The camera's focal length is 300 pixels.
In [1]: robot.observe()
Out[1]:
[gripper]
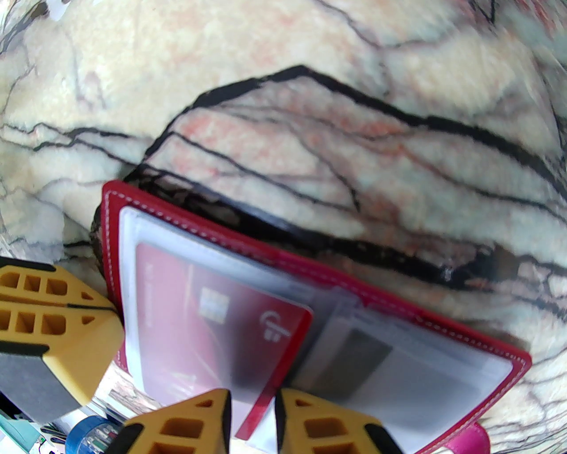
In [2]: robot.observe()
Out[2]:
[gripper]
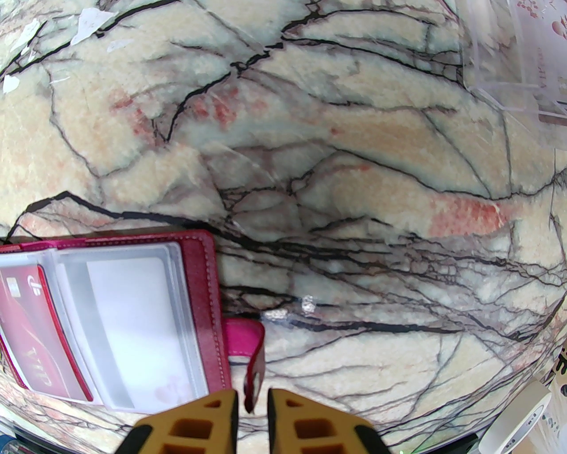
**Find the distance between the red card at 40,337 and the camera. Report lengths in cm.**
11.9 cm

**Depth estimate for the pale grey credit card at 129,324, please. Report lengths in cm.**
11.8 cm

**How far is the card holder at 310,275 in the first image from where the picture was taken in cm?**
7.1 cm

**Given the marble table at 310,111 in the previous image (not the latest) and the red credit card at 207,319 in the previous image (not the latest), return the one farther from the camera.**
the red credit card

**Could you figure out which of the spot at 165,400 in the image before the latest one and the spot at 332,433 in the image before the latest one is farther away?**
the spot at 165,400 in the image before the latest one

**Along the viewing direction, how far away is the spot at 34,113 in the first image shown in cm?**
9.8 cm

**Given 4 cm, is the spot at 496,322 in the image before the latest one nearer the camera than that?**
no

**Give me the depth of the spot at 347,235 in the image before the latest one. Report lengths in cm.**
7.1 cm

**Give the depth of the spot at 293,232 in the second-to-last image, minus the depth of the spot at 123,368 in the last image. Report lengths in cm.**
-4.7 cm

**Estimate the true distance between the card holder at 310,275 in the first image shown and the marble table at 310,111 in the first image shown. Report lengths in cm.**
3.9 cm

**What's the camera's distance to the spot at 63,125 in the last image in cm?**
10.7 cm

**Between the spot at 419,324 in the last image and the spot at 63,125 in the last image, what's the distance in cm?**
20.5 cm

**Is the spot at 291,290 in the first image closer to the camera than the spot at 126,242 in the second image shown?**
yes

